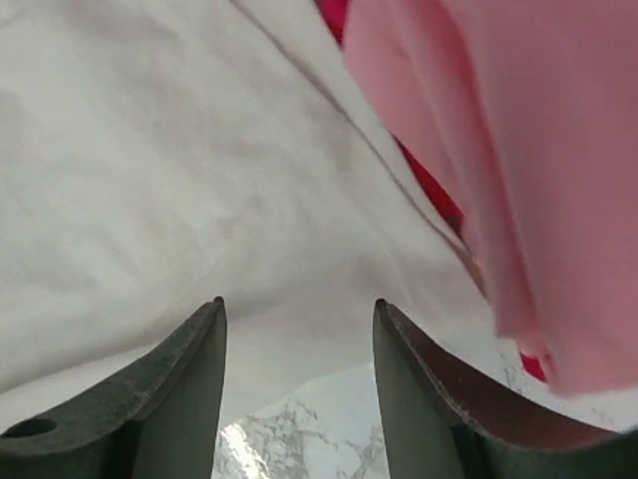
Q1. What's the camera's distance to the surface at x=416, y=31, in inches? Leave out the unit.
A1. 6.0

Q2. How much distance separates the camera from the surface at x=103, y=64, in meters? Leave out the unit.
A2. 0.278

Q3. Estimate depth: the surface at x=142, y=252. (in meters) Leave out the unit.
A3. 0.284

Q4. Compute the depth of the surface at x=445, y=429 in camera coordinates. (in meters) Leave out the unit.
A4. 0.075

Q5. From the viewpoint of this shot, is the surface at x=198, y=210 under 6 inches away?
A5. nope

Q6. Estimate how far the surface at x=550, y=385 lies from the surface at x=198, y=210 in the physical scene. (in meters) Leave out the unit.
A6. 0.176

